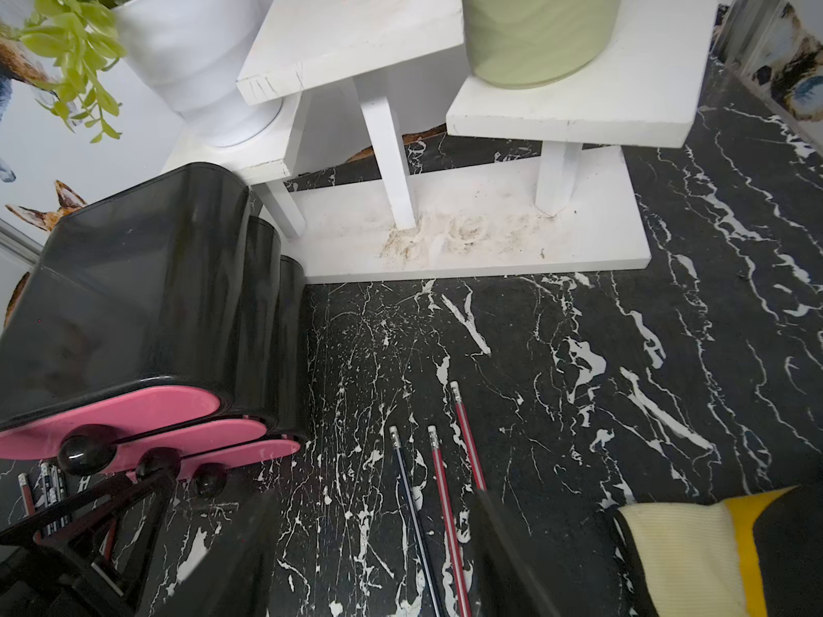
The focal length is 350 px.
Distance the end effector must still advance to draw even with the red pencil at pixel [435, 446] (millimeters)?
161 mm.
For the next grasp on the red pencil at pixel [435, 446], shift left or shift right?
Right.
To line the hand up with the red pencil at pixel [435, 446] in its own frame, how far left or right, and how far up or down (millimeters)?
Right by 52 mm, down by 146 mm.
